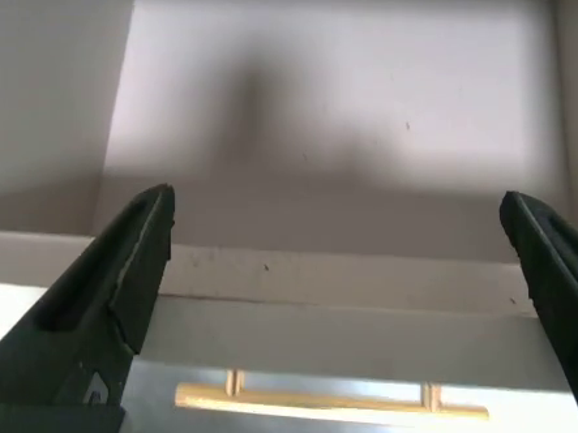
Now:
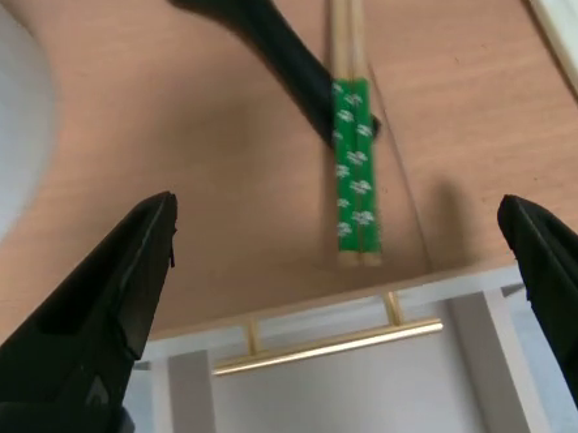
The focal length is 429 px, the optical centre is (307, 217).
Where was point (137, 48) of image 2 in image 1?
out of view
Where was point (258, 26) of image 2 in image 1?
out of view
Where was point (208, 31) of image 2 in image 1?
out of view
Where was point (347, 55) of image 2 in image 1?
out of view
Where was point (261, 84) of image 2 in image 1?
out of view
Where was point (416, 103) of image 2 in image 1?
out of view
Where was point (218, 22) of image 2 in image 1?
out of view
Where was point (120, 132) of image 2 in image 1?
out of view
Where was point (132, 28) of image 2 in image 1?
out of view
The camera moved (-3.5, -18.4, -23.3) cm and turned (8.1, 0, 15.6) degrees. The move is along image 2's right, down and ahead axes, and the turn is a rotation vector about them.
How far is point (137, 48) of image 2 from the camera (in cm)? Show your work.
In image 1: out of view, so can't triangulate
Estimated depth: about 21.4 cm
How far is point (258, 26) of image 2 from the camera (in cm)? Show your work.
In image 1: out of view, so can't triangulate
Estimated depth: about 18.8 cm
